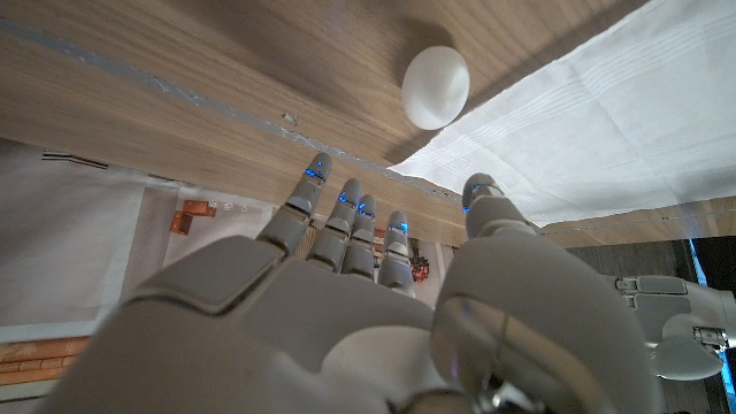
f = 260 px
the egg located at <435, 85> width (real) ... 41 millimeters
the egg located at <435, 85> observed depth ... 153 millimeters
